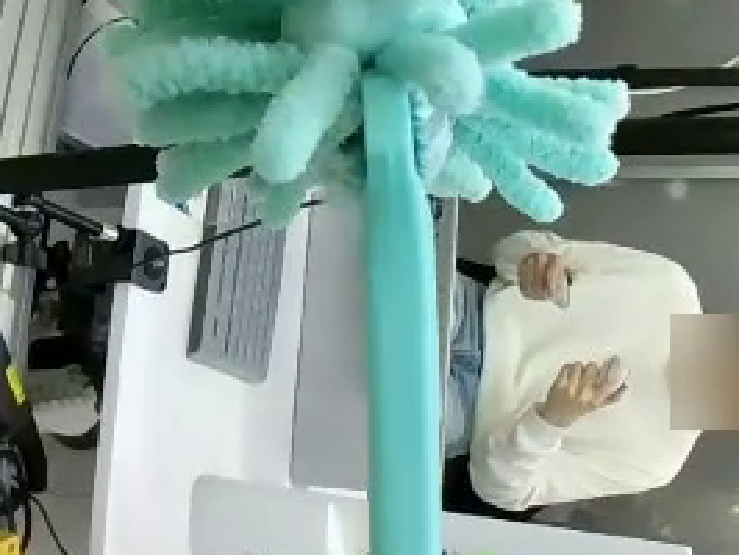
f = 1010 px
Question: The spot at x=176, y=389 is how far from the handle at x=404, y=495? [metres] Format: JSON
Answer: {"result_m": 0.796}

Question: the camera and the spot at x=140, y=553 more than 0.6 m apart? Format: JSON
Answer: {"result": true}

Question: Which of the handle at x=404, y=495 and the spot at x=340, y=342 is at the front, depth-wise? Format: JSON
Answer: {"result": "handle at x=404, y=495"}

